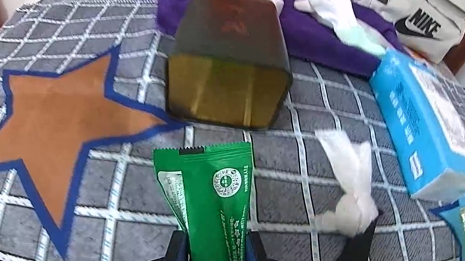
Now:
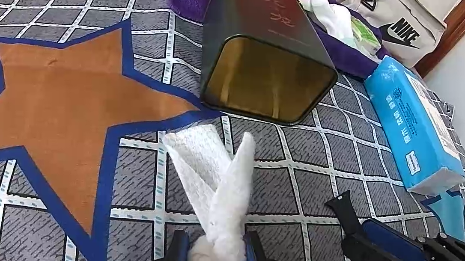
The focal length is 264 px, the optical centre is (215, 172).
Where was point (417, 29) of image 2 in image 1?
[438, 20]
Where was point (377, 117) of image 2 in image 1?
[381, 117]
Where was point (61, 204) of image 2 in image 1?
[42, 204]
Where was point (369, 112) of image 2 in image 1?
[371, 112]
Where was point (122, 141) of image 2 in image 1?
[91, 153]
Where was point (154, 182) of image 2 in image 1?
[110, 186]
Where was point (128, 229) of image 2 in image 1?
[86, 224]
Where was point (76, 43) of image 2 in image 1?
[71, 71]
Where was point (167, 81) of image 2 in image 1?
[141, 99]
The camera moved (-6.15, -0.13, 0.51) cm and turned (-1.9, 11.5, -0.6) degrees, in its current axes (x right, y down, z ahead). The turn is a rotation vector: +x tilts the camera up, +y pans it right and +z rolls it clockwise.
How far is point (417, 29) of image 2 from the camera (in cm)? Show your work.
Same point in image 1: (438, 20)
Lens distortion: too large to triangulate
Depth by eye ≈ 38.3 cm
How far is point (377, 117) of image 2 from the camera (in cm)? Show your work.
Same point in image 1: (381, 117)
Lens distortion: too large to triangulate
Depth by eye ≈ 26.5 cm
